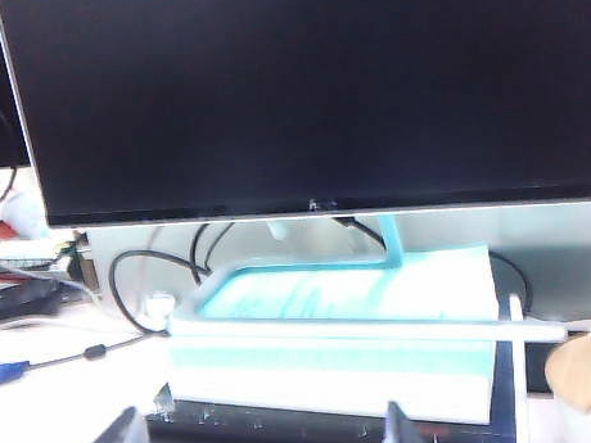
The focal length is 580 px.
What's the straight distance from the spot at pixel 141,235 over to the spot at pixel 279,43? Give it in cm. Return JSON. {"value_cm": 39.4}
Pick the nearer of the spot at pixel 198,342 and the spot at pixel 542,107. Return JSON. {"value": "spot at pixel 542,107"}
Which object has the greater depth, the spot at pixel 0,150 or the spot at pixel 279,43? Return JSON. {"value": "spot at pixel 0,150"}
What's the depth to the spot at pixel 108,285? Give it in cm. Return JSON. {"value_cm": 79.3}
Estimate the distance from the camera to the spot at pixel 194,90. Give it in cm. Return JSON. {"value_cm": 47.3}
What's the as-the-crow-flies distance from the spot at pixel 542,107 to the spot at pixel 198,342? Give it in cm. Return JSON. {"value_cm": 31.6}
What distance is the spot at pixel 141,235 from the camera at? Give it in cm. Return JSON. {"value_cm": 75.4}
